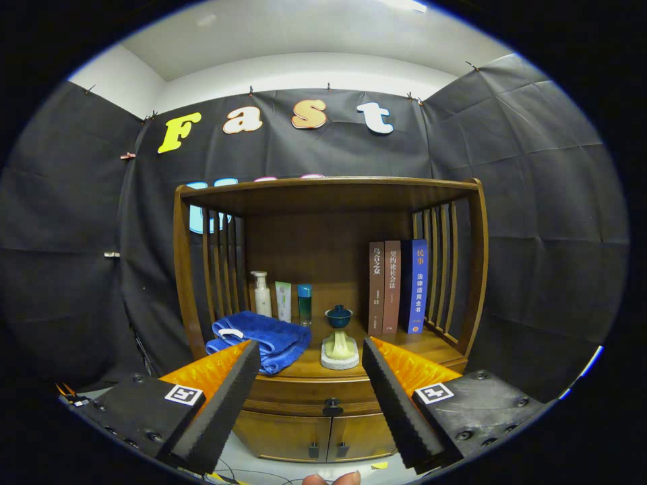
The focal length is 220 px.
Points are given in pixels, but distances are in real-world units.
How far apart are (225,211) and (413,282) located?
498 millimetres

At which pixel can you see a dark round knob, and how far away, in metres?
[332,407], 0.302 metres

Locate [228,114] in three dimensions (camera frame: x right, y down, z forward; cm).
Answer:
(-54.9, -88.2, 101.1)

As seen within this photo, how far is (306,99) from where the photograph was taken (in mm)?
1049

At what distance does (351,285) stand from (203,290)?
2.352 feet

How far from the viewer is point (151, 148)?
3.153ft

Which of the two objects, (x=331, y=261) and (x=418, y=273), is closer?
(x=418, y=273)

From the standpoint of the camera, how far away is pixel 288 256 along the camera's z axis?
66.5 cm

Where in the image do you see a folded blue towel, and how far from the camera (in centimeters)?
(267, 340), 36.7 centimeters

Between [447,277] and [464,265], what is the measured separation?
1.663 feet

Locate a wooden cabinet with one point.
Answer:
(329, 202)

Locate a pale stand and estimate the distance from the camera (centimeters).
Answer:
[340,336], 40.0 centimeters

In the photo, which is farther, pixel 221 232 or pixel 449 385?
pixel 221 232

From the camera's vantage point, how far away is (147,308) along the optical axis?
939 millimetres

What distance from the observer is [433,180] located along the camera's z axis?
0.327m

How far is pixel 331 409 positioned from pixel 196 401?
392 mm

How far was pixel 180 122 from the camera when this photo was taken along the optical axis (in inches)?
38.73

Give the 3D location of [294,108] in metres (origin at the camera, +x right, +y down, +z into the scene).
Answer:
(-0.155, -0.885, 1.039)

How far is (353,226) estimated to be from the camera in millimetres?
667

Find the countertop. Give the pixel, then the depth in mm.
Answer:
(422, 343), 420 mm

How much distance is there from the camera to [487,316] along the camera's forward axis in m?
0.717

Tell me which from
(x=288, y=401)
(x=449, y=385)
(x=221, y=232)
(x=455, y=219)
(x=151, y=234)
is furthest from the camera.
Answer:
(x=151, y=234)
